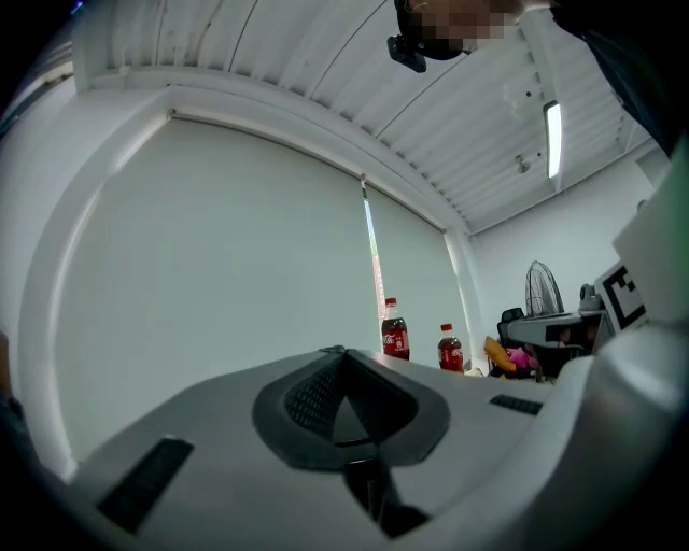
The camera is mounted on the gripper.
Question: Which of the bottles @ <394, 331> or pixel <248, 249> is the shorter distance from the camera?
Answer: the bottles @ <394, 331>

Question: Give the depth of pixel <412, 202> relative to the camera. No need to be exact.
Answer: 180cm

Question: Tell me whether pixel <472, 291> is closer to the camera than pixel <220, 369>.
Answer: nope

